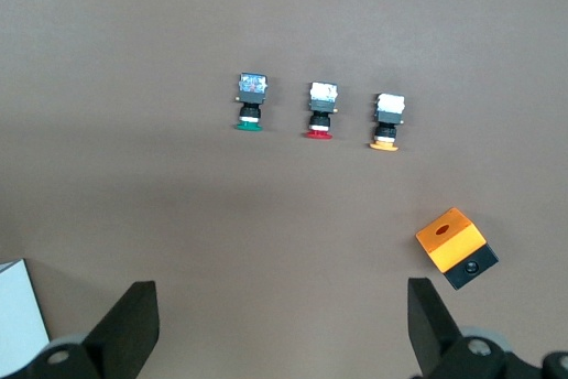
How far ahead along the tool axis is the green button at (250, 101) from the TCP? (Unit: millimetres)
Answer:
Looks like 424mm.
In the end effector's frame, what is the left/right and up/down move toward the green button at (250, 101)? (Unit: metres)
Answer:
Move the gripper 0.067m to the left and 0.052m up.
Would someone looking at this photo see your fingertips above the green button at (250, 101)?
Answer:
No.
